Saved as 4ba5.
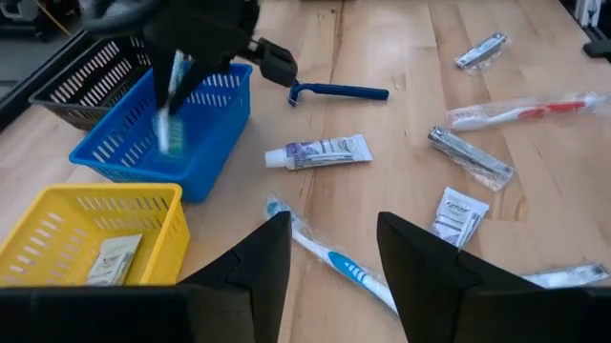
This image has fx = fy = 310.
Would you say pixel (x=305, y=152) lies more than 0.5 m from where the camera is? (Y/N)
N
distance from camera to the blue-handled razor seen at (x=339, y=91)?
0.357 m
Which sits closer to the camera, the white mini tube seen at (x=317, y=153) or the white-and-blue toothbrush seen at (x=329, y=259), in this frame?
The white-and-blue toothbrush
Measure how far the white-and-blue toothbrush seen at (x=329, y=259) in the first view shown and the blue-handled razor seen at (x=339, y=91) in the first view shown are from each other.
0.203 m
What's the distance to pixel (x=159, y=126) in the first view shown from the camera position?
0.279 m
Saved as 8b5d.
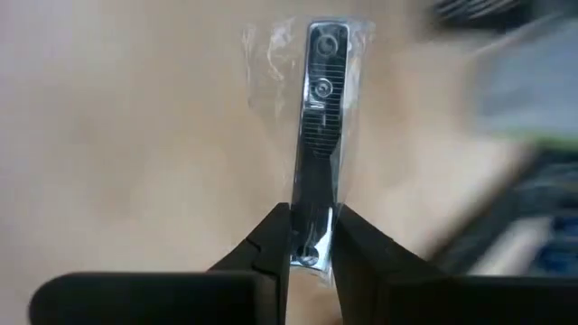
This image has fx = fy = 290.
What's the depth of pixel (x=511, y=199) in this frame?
0.402 m
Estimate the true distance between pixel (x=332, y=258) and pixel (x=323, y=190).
0.022 m
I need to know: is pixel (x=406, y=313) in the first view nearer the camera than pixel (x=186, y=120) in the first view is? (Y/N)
Y
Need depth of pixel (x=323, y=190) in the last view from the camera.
0.097 m
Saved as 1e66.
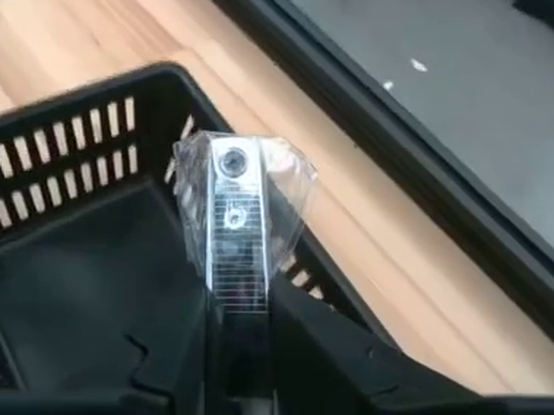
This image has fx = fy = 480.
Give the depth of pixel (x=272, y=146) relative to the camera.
0.106 m
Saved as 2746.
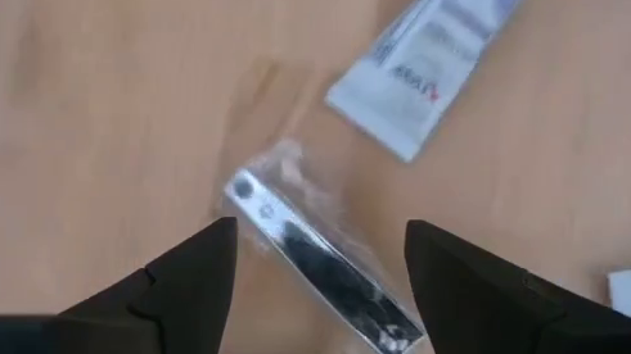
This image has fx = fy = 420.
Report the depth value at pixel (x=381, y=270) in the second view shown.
0.060 m
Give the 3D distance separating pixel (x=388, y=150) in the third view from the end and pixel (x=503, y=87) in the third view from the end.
0.143 m
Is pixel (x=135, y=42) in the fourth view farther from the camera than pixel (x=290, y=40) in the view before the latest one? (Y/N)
N
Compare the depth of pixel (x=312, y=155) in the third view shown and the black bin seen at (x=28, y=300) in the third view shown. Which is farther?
Pixel (x=312, y=155) in the third view shown
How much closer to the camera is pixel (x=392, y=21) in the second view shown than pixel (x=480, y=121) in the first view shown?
0.067 m
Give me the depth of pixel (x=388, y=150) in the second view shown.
0.277 m
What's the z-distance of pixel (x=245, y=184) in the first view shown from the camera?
0.295 m
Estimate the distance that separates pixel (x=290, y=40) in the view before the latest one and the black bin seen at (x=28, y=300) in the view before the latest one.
0.186 m
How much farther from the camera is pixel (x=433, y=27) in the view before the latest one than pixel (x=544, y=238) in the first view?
1.622 m
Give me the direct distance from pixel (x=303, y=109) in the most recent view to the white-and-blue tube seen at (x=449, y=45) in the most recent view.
0.053 m
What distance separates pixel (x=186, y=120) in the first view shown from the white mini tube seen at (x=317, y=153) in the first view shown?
0.165 m
